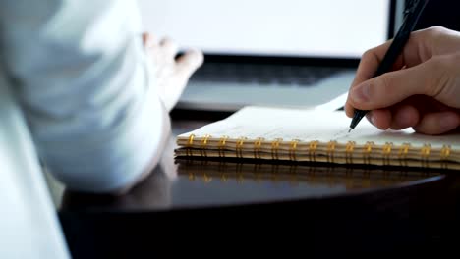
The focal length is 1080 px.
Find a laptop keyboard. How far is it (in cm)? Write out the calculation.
Location: (263, 75)
Endpoints: (195, 75), (338, 71)
Size in the image = sqrt((338 - 195)^2 + (75 - 71)^2) = 143 px
Real size ≈ 19.0 cm
Depth = focal length * real size / size in the image = 1080 * 19.0 / 143 = 143.5 cm
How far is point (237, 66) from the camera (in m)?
1.483
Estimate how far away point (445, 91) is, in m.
0.994
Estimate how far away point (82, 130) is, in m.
0.817
